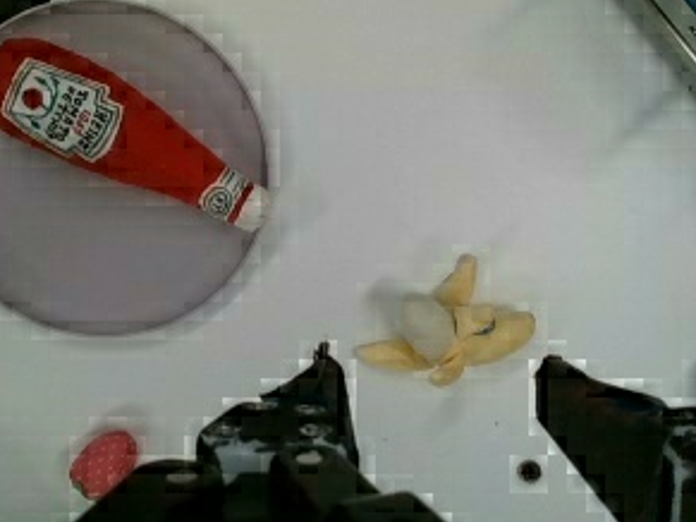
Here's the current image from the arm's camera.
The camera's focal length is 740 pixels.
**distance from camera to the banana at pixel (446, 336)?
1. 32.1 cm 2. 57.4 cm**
2

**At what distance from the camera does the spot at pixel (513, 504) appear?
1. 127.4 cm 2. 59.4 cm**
2

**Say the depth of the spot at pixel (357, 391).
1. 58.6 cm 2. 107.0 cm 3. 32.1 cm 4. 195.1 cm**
1

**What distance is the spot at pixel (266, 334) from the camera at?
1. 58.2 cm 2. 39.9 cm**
1

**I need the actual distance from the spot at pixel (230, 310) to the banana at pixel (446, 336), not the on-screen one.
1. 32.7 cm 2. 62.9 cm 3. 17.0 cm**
3

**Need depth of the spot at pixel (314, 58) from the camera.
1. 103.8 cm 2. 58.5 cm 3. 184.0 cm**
2

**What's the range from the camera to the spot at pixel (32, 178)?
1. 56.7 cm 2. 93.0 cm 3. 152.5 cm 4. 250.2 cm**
1

